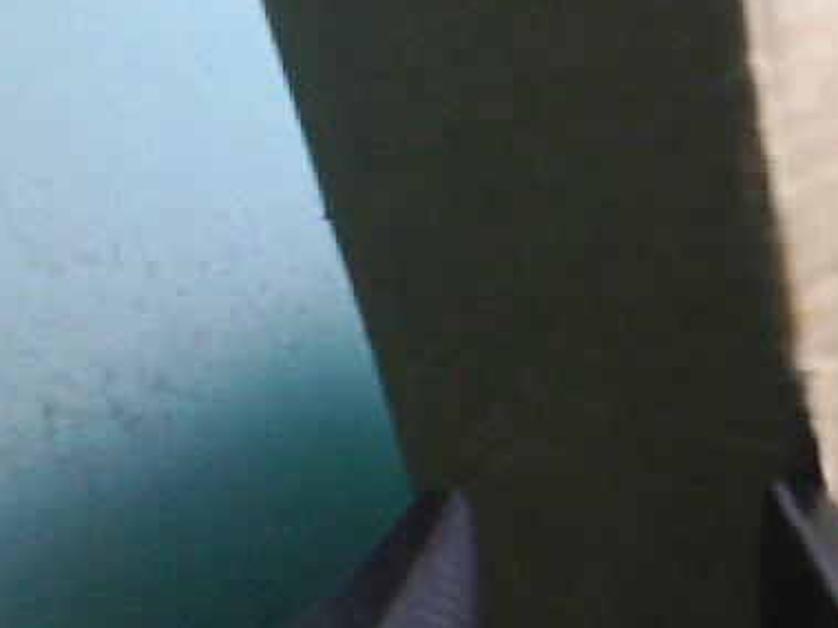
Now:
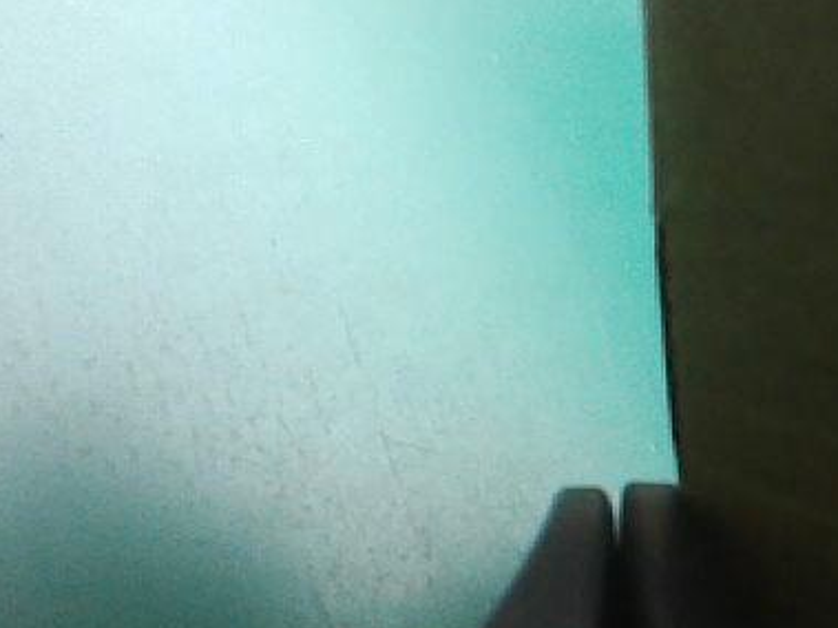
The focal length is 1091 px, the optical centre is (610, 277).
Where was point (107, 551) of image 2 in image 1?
[314, 437]
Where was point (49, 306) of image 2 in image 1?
[257, 220]
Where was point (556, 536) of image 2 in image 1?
on the gripper
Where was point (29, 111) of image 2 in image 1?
[232, 45]
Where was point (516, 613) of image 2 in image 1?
on the gripper
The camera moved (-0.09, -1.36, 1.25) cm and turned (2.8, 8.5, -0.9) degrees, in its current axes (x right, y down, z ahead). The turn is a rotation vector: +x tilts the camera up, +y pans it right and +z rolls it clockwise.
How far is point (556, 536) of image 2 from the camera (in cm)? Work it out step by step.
Same point in image 1: it moves with the camera, so can't triangulate
Estimated depth ≈ 10.2 cm
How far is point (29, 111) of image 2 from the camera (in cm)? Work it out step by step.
Same point in image 1: (232, 45)
Lens distortion: small
Without the rotation = (232, 45) rotated by (-2.8, -8.5, 0.9) degrees = (48, 79)
Parallax in y = 79 − 111 = -32 px
Pixels from centre = 79 − 277 = -198 px
Depth = (focal length × move down − pixels from centre × move ahead) / parallax = (1091 × (-1.36) − (-198) × 1.25) / (-32) = (-1483.76 − (-247.5)) / (-32) = -1236.26 / (-32) = 38.6 cm
